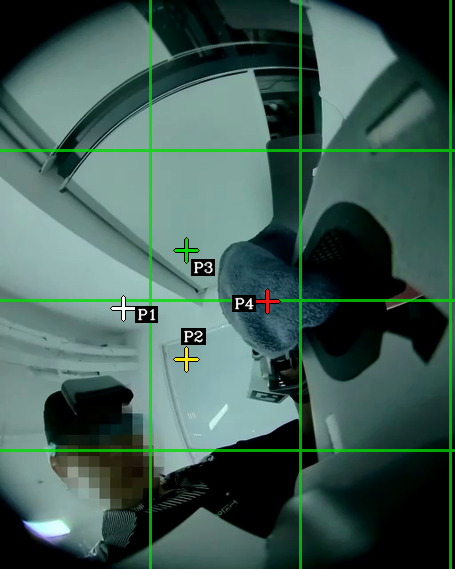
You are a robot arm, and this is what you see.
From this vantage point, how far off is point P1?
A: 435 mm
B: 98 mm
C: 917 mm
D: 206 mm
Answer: C: 917 mm
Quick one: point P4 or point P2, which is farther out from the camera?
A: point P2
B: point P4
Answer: A: point P2
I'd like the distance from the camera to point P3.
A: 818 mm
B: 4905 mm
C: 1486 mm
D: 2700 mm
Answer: A: 818 mm
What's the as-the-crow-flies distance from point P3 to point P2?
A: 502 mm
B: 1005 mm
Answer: B: 1005 mm
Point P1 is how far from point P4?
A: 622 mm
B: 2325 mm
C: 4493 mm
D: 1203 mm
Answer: D: 1203 mm
